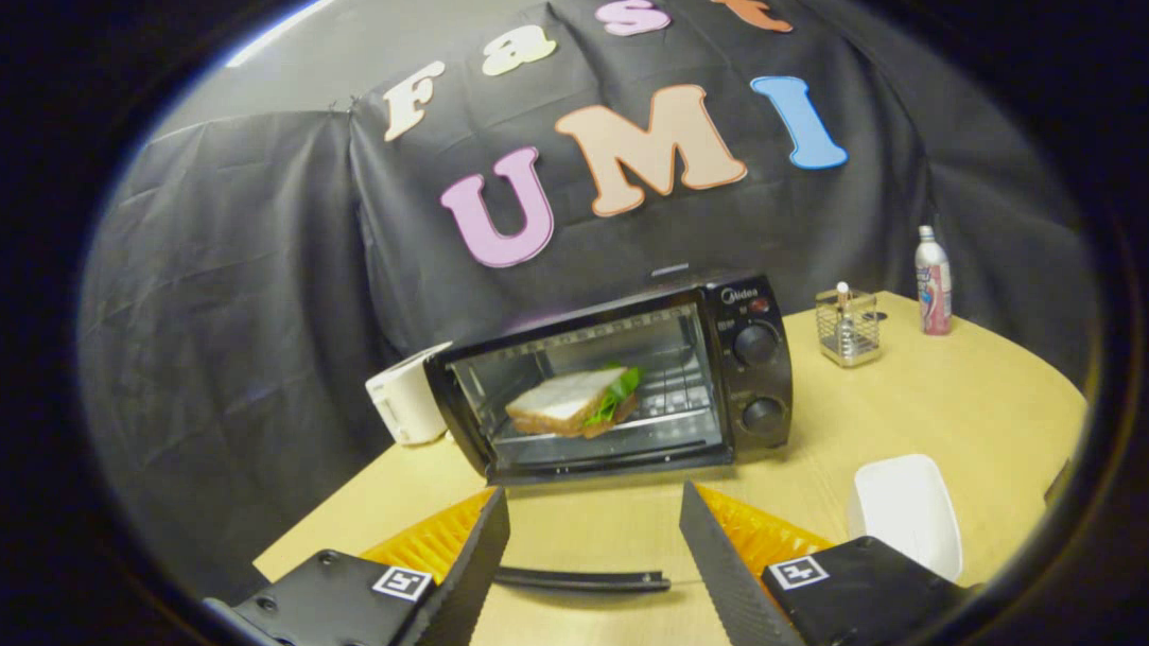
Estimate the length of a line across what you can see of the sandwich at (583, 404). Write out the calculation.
Actual span ~ 13.8 cm
Endpoints: (510, 417), (637, 396)
Span in pixels = sqrt((637 - 510)**2 + (417 - 396)**2) = 129 px
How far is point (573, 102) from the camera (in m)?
0.610
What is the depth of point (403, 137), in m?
0.733
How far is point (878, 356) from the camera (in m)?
0.405
